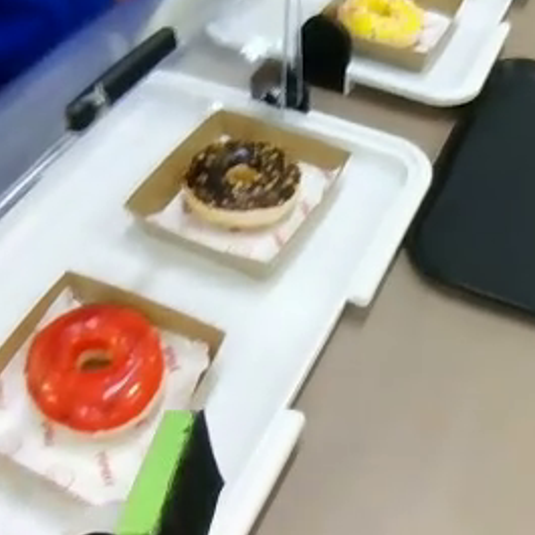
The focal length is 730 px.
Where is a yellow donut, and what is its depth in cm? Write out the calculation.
Pixel: (376, 13)
Edges: (343, 5), (423, 26)
Size in pixels = √((423 - 343)² + (26 - 5)²) = 83 px
Actual size ≈ 8.9 cm
Distance from the camera = focal length · actual size / size in pixels = 730 · 8.9 / 83 = 78.3 cm
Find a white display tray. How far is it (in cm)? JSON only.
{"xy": [69, 225], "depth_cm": 55.7}
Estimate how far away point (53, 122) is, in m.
0.355
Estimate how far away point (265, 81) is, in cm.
63.6
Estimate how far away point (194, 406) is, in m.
0.441
